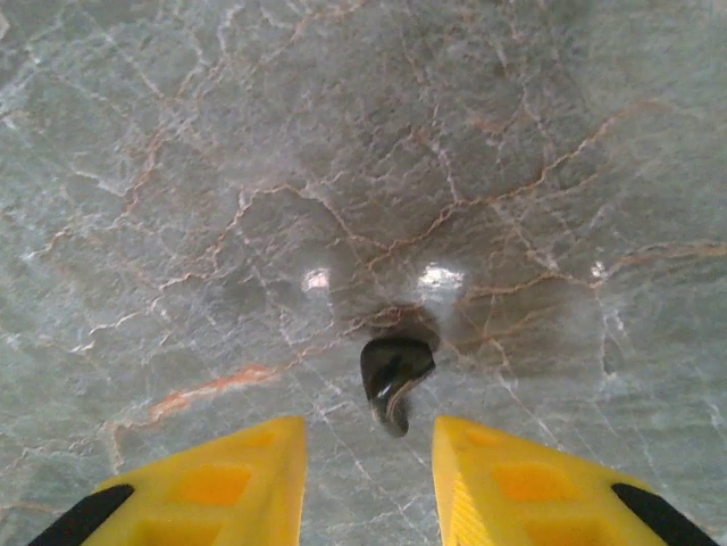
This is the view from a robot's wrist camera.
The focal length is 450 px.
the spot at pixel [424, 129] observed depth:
7.9cm
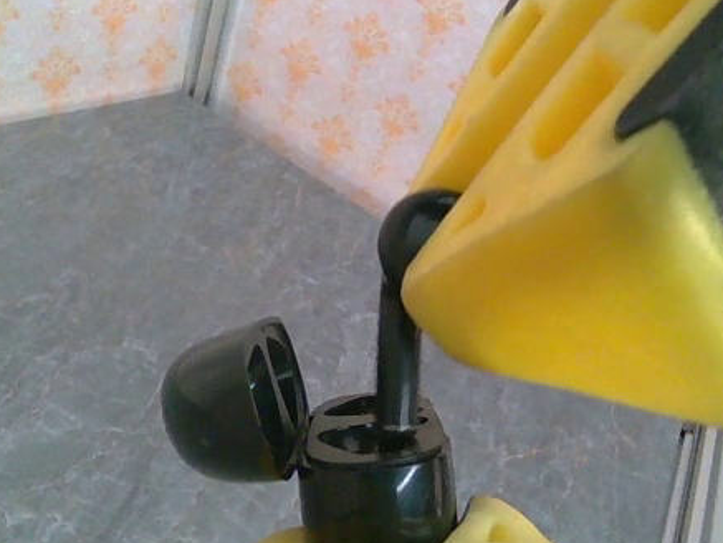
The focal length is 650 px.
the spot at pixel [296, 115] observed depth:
83.1cm
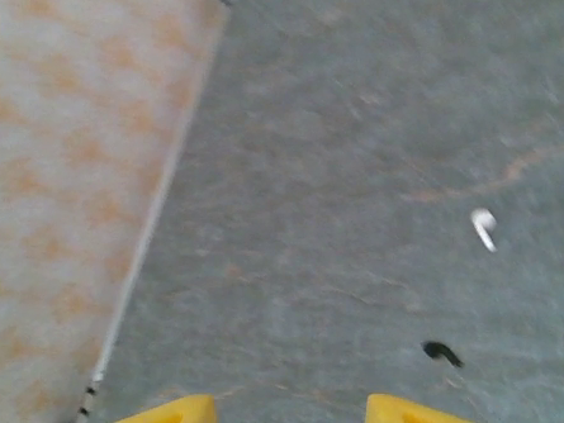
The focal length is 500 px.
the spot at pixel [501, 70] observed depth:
44.0cm
